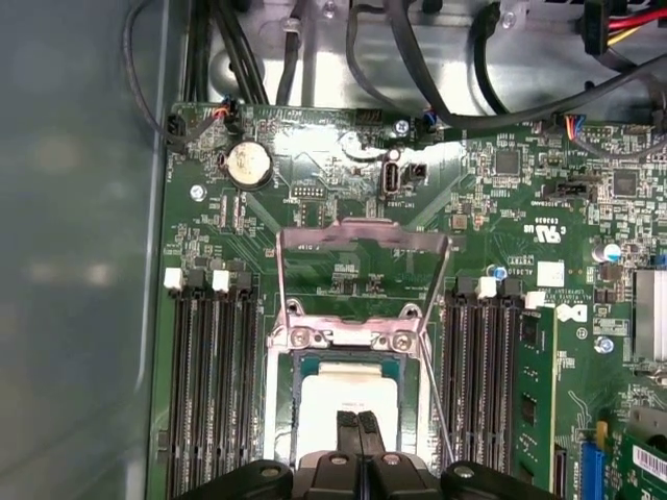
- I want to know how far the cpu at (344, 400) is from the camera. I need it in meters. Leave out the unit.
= 0.181
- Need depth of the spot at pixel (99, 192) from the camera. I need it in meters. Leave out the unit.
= 0.145
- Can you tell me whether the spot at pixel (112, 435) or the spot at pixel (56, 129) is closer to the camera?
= spot at pixel (56, 129)
